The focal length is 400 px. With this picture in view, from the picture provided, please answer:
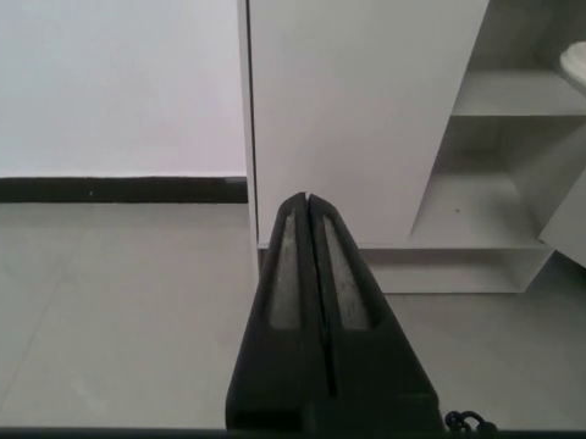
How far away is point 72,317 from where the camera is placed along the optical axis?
22.20 inches

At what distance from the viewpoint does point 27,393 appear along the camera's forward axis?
486 millimetres

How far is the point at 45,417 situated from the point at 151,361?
13.8 cm

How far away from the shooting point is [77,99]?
0.605 m

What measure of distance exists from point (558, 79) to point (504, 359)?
37.4 centimetres

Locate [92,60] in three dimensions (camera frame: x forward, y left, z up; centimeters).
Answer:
(56.9, 29.8, 23.6)

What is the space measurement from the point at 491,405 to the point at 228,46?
0.600 meters

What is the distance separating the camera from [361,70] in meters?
0.374

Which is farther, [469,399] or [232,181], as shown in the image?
[232,181]

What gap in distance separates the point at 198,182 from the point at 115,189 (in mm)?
154

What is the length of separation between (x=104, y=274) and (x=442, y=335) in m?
0.527

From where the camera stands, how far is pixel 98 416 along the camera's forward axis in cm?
47.2

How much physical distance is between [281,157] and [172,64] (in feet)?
0.902

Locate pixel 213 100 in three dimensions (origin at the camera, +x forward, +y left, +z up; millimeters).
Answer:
(621, 129, 188)

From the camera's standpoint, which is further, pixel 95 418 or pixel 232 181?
pixel 232 181

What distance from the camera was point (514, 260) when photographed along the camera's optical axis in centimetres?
62.0

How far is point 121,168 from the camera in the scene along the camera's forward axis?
0.689 metres

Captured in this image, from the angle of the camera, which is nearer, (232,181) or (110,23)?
(110,23)

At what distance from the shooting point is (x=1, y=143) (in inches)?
25.39

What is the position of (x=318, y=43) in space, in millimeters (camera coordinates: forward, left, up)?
(354, -21, 157)

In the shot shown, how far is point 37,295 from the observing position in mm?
586
